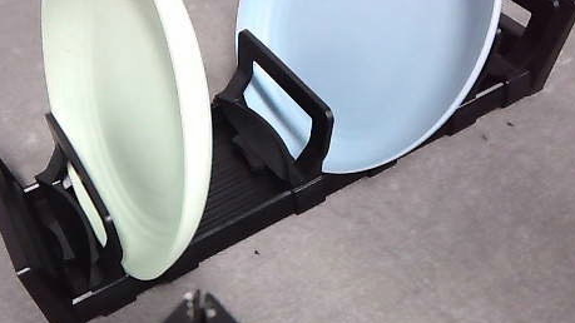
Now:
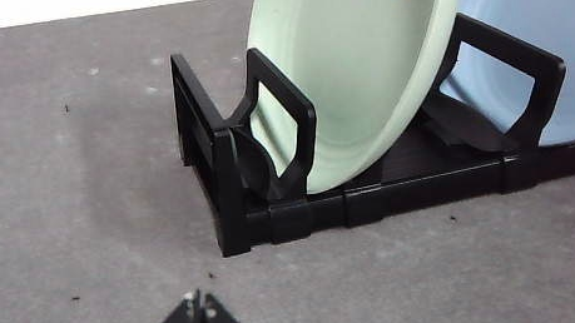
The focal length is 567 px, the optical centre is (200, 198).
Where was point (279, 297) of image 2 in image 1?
out of view
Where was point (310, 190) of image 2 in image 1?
[129, 268]
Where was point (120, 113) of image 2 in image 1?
out of view
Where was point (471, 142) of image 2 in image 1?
[270, 164]
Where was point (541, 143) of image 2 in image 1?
[324, 170]
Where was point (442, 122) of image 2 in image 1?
[247, 139]
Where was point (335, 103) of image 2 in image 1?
[137, 169]
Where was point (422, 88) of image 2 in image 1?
[192, 224]
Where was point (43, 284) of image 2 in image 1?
out of view
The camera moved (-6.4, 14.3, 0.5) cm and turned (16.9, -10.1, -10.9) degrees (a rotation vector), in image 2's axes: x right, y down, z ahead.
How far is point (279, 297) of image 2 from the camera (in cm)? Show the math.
In image 1: out of view, so can't triangulate
Depth ≈ 29.3 cm
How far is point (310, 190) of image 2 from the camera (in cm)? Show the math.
In image 1: (129, 268)
Lens distortion: small
Corrected for the turn = (129, 268) rotated by (-16.9, 10.1, 10.9) degrees = (198, 441)
Disparity in y = 441 - 190 = 251 px
Pixels from centre = 441 - 198 = 243 px
Depth = (focal length × move down - pixels from centre × move ahead) / disparity = (567 × 14.3 - 243 × 0.5) / 251 = (8108.1 - 121.5) / 251 = 7986.6 / 251 = 31.8 cm
